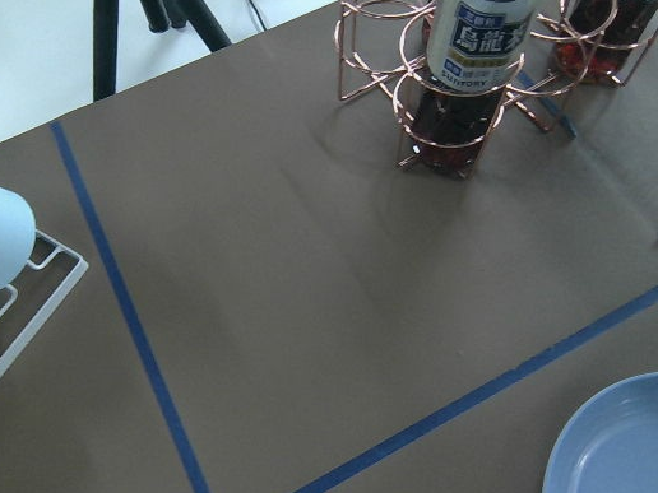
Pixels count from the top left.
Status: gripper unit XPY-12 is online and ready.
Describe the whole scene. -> A grey-brown tabletop is marked with blue lines and is mostly empty in the middle. A copper-coloured wire holder with bottles or cans in it stands near the top right, and part of a light blue dish shows at the bottom right. At the left edge, a pale rounded object sits on a white rack.
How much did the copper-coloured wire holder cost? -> Can't tell from the photo.
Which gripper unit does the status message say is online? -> XPY-12
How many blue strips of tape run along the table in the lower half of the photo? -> There are two blue strips.
How far off is the plate @ (643, 479) from whoever took this picture? A rough figure will do. -> 391 millimetres
